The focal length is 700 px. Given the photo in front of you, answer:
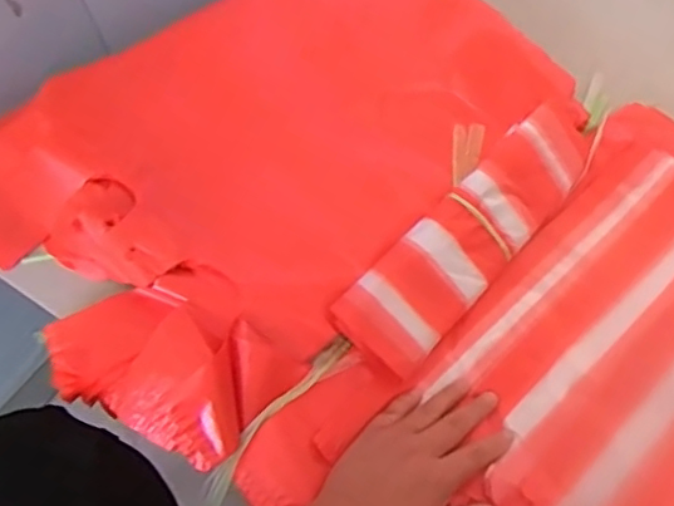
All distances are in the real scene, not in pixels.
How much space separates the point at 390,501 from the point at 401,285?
17.8cm

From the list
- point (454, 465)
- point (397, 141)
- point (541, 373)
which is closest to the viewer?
point (454, 465)

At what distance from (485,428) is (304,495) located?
6.14 inches

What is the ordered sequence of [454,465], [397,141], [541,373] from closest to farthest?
[454,465] < [541,373] < [397,141]

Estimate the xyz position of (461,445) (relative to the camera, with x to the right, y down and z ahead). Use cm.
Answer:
(10.0, 15.3, 55.6)

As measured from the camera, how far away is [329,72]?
71.5 cm

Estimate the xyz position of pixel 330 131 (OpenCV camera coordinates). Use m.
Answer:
(-0.004, -0.119, 0.688)

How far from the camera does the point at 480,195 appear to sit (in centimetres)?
63.8

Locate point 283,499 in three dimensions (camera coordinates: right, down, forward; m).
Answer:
(-0.041, 0.193, 0.562)

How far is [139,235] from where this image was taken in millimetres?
636

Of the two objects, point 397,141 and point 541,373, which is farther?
point 397,141

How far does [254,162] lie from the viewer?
0.671 m

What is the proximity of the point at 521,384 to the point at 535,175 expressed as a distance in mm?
200

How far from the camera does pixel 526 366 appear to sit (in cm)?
60.4

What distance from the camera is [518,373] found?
60.2 centimetres

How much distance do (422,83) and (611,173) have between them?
213 millimetres

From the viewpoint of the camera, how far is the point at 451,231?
24.45 inches

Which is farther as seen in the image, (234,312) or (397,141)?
(397,141)

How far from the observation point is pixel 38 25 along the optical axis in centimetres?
76.1

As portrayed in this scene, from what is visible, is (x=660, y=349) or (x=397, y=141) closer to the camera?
(x=660, y=349)

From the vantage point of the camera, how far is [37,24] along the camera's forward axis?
2.489 feet

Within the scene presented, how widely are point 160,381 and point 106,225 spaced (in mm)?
152

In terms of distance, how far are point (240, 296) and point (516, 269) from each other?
25.2cm
